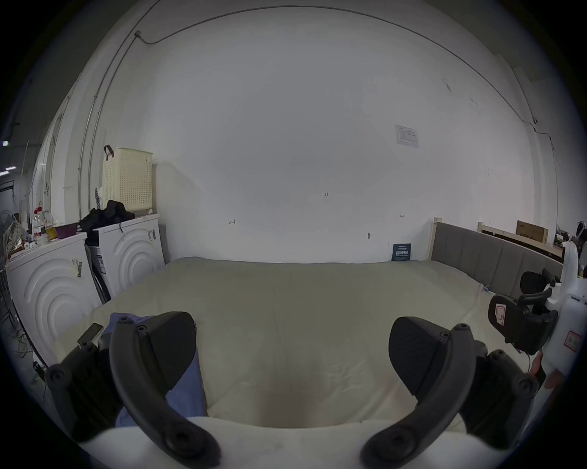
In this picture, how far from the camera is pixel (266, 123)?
Roughly 1036 mm
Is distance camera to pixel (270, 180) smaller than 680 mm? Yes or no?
No
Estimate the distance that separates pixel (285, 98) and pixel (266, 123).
Roughly 244 mm
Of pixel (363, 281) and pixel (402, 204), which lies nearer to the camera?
Pixel (363, 281)
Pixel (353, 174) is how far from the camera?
Roughly 1110 mm
